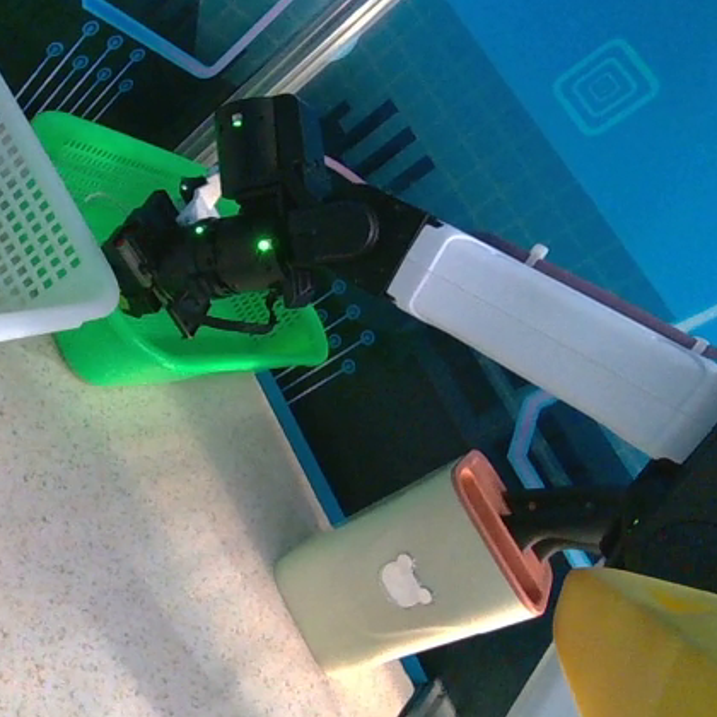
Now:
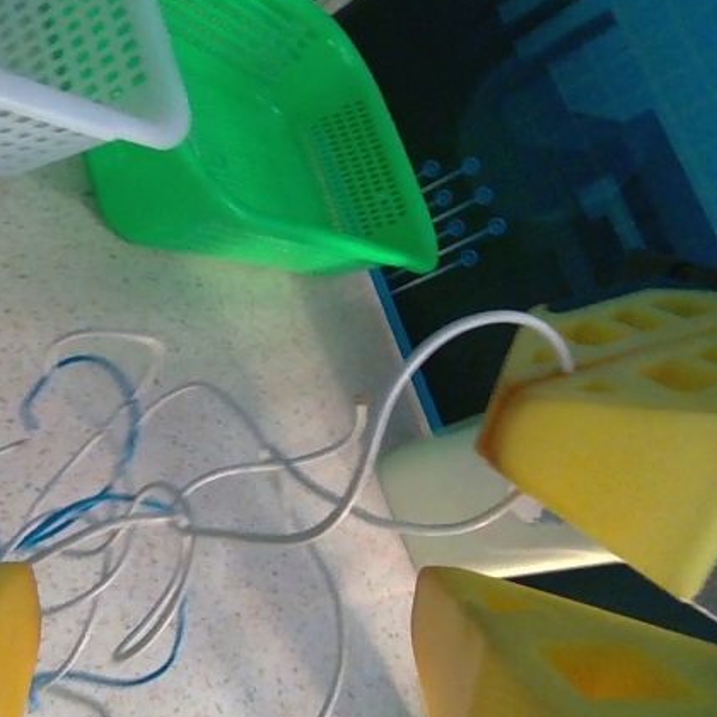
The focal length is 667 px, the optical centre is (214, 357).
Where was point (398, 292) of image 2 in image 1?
[293, 401]
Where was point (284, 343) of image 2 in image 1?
[173, 467]
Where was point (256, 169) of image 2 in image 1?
hidden
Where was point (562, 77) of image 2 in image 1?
hidden
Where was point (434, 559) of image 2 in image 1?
[330, 649]
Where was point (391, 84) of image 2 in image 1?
hidden
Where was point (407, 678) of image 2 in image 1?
out of view
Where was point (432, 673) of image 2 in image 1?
on the gripper
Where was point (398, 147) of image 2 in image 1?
hidden
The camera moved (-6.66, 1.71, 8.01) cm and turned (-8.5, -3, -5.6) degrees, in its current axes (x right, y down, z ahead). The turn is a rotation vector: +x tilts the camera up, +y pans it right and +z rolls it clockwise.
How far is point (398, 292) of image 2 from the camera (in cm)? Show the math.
Same point in image 1: (293, 401)
Lens distortion: small
Without the rotation = (293, 401) rotated by (8.5, 3, 5.6) degrees = (329, 311)
Disparity in x = 329 - 398 = -69 px
Pixels from centre = 329 - 214 = 115 px
Depth = (focal length * move right - pixels from centre * move ahead) / disparity = (667 * (-6.66) - 115 * 8.01) / (-69) = (-4442.22 - 921.15) / (-69) = -5363.37 / (-69) = 77.7 cm
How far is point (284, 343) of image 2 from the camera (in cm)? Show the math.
Same point in image 1: (173, 467)
Lens distortion: small
Without the rotation = (173, 467) rotated by (8.5, 3, 5.6) degrees = (203, 364)
Disparity in x = 203 - 284 = -81 px
Pixels from centre = 203 - 214 = -11 px
Depth = (focal length * move right - pixels from centre * move ahead) / disparity = (667 * (-6.66) - (-11) * 8.01) / (-81) = (-4442.22 - (-88.11)) / (-81) = -4354.11 / (-81) = 53.8 cm
